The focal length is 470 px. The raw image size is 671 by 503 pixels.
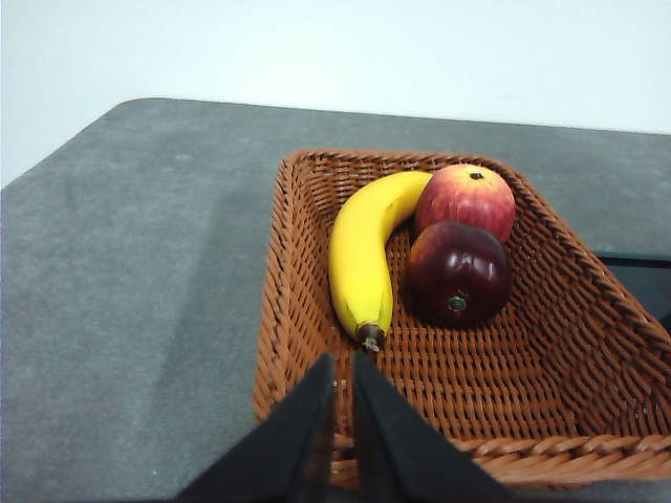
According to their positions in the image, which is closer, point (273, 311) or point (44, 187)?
point (273, 311)

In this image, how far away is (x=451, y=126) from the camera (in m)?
0.694

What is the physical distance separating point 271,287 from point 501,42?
586 millimetres

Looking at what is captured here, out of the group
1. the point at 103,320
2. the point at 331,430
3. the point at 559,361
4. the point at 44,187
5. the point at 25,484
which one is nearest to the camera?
the point at 331,430

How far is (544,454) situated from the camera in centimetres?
17.2

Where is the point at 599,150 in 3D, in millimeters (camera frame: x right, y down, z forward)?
(349, -139, 652)

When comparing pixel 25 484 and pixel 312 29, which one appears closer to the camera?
pixel 25 484

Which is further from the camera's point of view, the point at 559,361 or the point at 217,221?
the point at 217,221

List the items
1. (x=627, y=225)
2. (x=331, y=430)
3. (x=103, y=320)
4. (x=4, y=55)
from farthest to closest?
1. (x=4, y=55)
2. (x=627, y=225)
3. (x=103, y=320)
4. (x=331, y=430)

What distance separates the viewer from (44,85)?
67.4 centimetres

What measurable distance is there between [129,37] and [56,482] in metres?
0.610

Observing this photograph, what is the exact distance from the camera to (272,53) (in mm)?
669

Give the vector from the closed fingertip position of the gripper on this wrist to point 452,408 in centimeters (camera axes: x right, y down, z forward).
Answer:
(5.7, 5.3, 13.0)

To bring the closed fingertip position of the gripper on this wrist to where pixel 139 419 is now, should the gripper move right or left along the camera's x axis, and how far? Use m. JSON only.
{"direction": "left", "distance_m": 0.104}

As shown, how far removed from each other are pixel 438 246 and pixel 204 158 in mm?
337

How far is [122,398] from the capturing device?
254 mm

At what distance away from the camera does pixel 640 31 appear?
664 mm

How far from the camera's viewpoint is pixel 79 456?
0.736ft

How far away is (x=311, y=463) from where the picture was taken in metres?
0.087

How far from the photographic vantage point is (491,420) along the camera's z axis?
24.7 centimetres

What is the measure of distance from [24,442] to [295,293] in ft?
0.482

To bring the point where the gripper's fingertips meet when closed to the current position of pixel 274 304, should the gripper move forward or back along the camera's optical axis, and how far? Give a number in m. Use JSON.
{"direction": "forward", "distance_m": 0.109}

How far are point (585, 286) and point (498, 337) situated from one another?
6.0 centimetres

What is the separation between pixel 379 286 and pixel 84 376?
6.72 inches

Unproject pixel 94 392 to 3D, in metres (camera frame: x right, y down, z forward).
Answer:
(-0.133, 0.075, 0.256)

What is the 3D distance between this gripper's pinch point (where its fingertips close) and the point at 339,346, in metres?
0.161

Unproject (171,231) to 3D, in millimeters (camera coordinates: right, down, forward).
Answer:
(-143, -17, 398)
